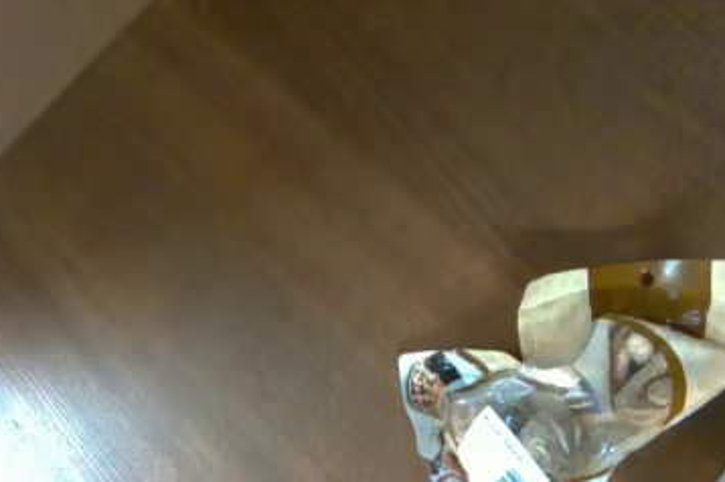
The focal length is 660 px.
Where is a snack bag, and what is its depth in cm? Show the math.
Position in the image: (647, 331)
Opposite edges: (544, 278), (638, 446)
Size in pixels = sqrt((638 - 544)^2 + (446 - 278)^2) = 193 px
Physical size: about 10.5 cm
Distance = focal length * physical size / size in pixels = 660 * 10.5 / 193 = 35.9 cm
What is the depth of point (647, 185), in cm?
41.2
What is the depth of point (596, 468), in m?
0.324
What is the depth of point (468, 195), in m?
0.428
